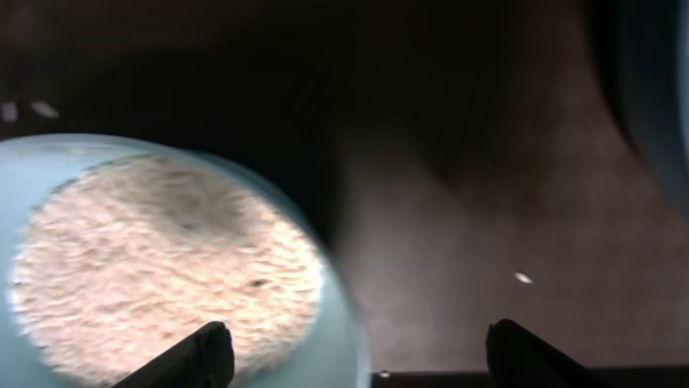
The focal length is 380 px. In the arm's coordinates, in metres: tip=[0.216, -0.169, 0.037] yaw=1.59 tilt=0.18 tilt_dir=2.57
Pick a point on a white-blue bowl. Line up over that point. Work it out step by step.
White-blue bowl: pixel (320, 385)
Where the gripper would land: (342, 263)
Error right in the image ≈ -0.010 m
Error up in the image ≈ -0.028 m
Image right, in the arm's axes = (cos(yaw), sin(yaw)) = (cos(1.59), sin(1.59)) = (-0.019, 1.000)
Image up, in the arm's axes = (-sin(yaw), cos(yaw)) = (-1.000, -0.019)
Move = error right · image right + error up · image up = -0.010 · (-0.019, 1.000) + (-0.028) · (-1.000, -0.019) = (0.028, -0.009) m
New position = tip + move = (0.216, -0.169) + (0.028, -0.009) = (0.244, -0.178) m
Distance to move = √(0.028² + (-0.009)²) = 0.029 m
Already lined up (within 0.02 m)? 0.029 ≥ 0.02, so no
